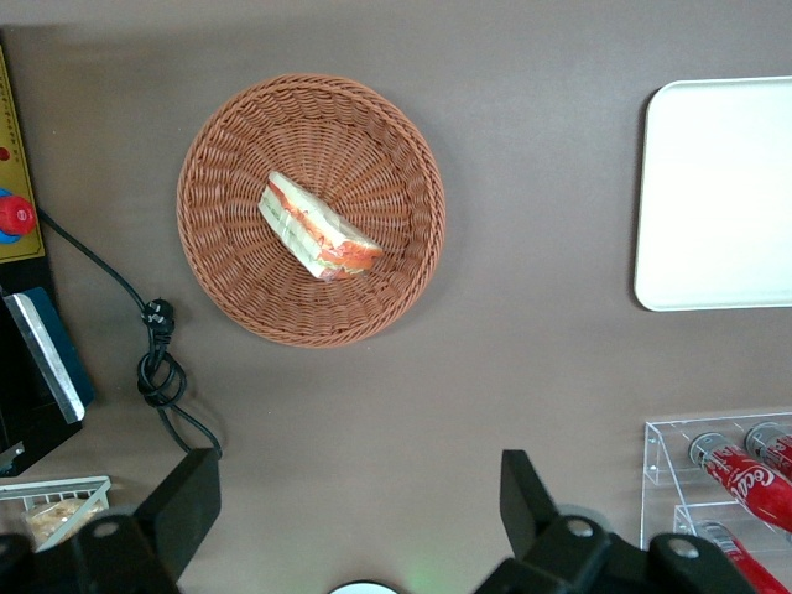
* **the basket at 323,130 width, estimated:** 0.287 m.
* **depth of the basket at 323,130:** 0.538 m.
